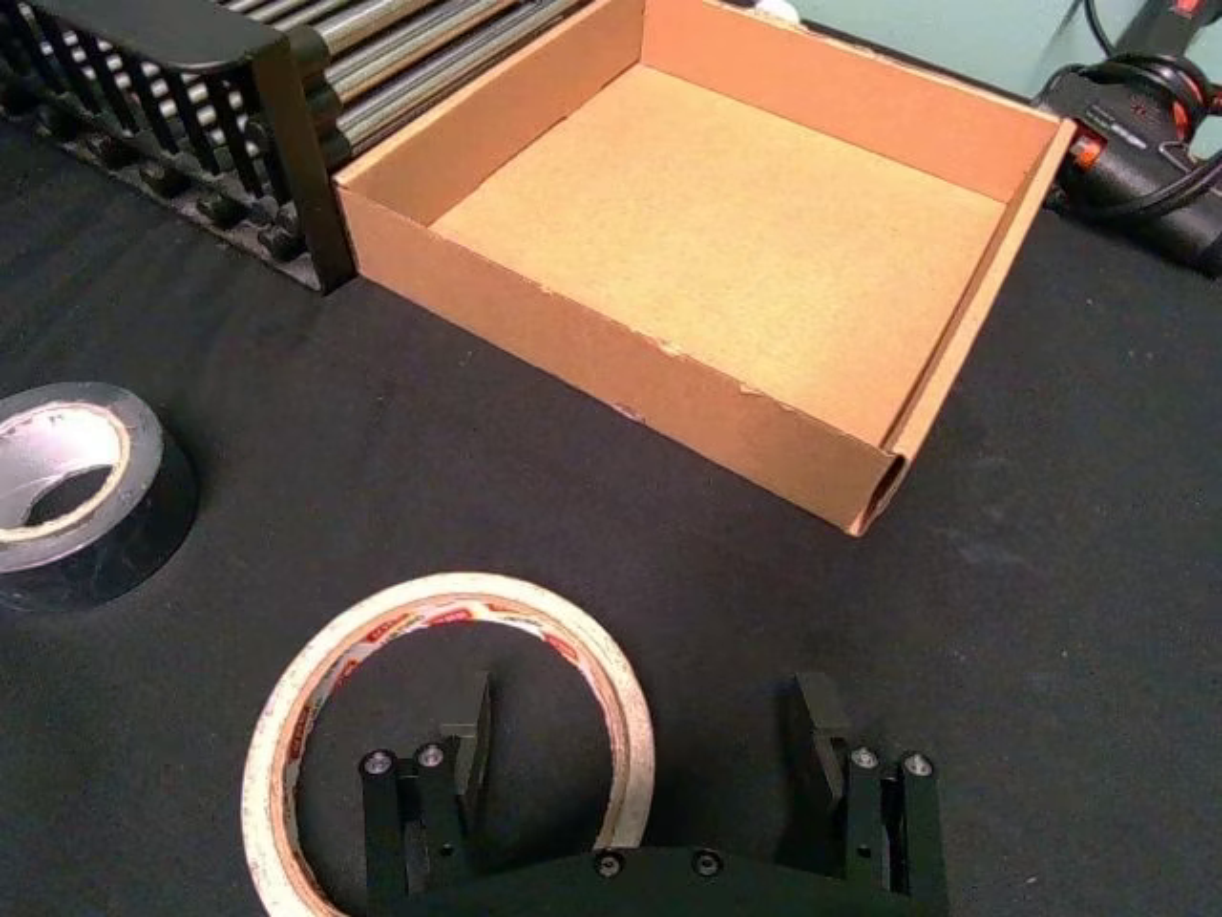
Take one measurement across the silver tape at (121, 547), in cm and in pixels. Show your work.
Physical span ≈ 6.2 cm
Edge pixels: (99, 383), (99, 604)
Span in pixels = 604 - 383 = 221 px
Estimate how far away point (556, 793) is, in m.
0.178
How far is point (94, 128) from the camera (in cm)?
30.6
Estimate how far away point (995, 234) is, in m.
0.304
